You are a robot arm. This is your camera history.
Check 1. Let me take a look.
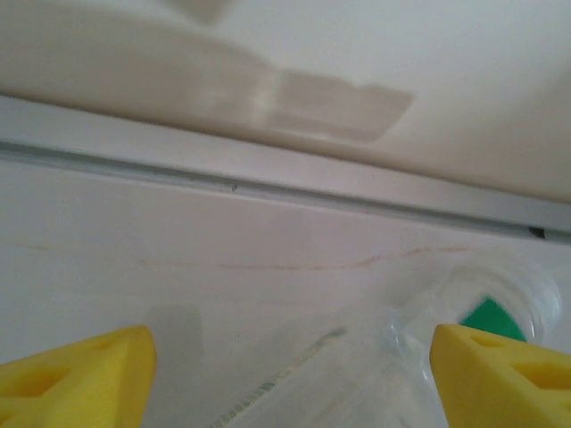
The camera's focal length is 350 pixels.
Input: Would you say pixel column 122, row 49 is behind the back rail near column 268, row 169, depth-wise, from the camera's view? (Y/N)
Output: N
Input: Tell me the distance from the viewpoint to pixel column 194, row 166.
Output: About 15.9cm
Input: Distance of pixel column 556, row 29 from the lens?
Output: About 11.7cm
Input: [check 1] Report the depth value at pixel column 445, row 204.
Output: About 20.0cm
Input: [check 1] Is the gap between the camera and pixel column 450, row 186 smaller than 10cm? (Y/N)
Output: N
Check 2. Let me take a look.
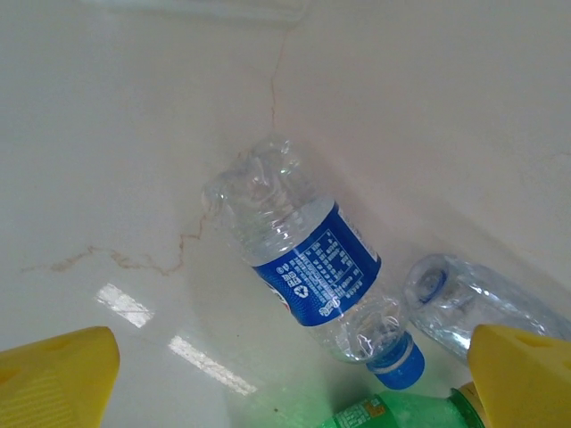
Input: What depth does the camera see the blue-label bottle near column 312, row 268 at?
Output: About 16.1cm
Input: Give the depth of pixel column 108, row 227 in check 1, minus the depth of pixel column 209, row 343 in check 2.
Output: -7.8cm
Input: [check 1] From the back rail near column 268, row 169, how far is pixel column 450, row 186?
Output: About 11.3cm
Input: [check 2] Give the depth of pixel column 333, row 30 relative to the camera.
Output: About 21.2cm
